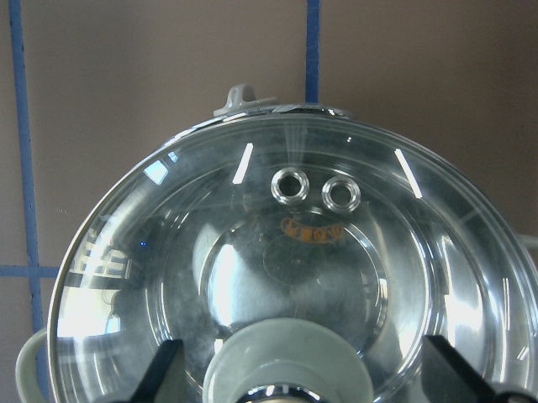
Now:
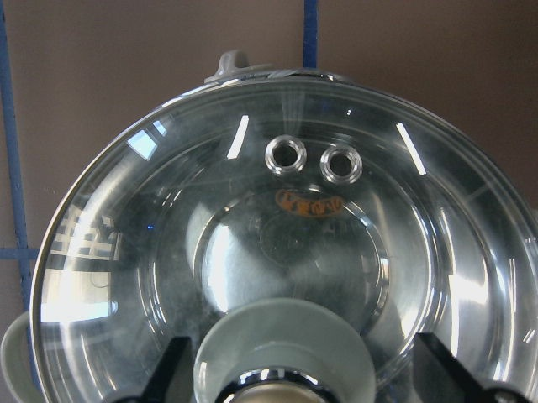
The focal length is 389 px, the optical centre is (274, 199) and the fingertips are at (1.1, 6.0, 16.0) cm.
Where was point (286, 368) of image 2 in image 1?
[290, 384]
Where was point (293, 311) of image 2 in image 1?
[296, 330]
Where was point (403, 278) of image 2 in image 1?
[401, 297]
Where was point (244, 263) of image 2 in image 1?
[248, 282]
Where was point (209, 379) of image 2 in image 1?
[218, 394]
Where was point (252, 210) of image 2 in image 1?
[256, 231]
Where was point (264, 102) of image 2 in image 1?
[270, 135]
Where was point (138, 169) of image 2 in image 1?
[152, 195]
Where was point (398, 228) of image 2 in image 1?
[396, 250]
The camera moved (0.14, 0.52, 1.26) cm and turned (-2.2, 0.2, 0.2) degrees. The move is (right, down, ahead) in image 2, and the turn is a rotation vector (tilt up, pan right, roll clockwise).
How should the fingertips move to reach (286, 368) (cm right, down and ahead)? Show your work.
Match in image 1: (290, 384)
Lens distortion: small
Without the rotation = (290, 384) rotated by (2.2, -0.2, -0.2) degrees = (289, 366)
Parallax in x = 289 - 286 = 3 px, too small to triangulate
Depth by eye ≈ 12.5 cm
Right of the camera = (x - centre x) × depth / focal length = (286 - 274) × 12.5 / 389 = 0.4 cm
Down from the camera = (y - centre y) × depth / focal length = (368 - 199) × 12.5 / 389 = 5.4 cm
Offset = (right, down, depth) - fingertips = (0.4, 5.4, 12.5) - (1.1, 6.0, 16.0) = (-0.7, -0.6, -3.5) cm
Between the fingers? maybe
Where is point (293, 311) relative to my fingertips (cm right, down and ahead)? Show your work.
Match in image 1: (296, 330)
Lens distortion: small
Without the rotation = (296, 330) rotated by (2.2, -0.2, -0.2) degrees = (295, 313)
Parallax in x = 295 - 293 = 2 px, too small to triangulate
Depth by eye ≈ 14.2 cm
Right of the camera = (x - centre x) × depth / focal length = (293 - 274) × 14.2 / 389 = 0.7 cm
Down from the camera = (y - centre y) × depth / focal length = (311 - 199) × 14.2 / 389 = 4.1 cm
Offset = (right, down, depth) - fingertips = (0.7, 4.1, 14.2) - (1.1, 6.0, 16.0) = (-0.4, -1.9, -1.8) cm
Between the fingers? no
